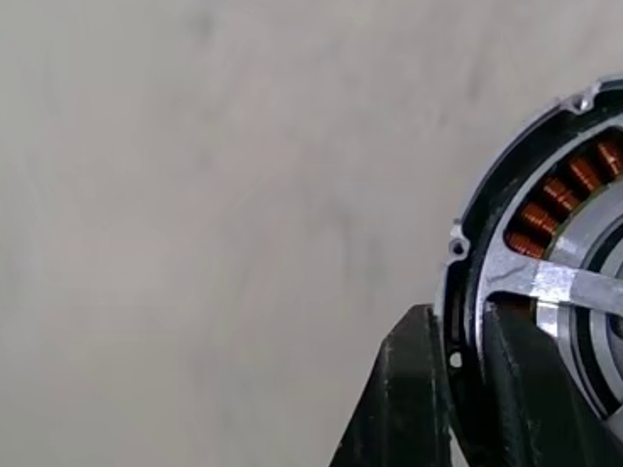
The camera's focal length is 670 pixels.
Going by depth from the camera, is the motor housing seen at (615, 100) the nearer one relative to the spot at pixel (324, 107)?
yes

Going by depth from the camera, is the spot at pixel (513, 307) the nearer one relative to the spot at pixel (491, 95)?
yes

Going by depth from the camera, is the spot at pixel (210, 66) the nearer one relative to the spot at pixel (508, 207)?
no

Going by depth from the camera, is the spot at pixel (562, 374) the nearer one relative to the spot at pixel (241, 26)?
yes

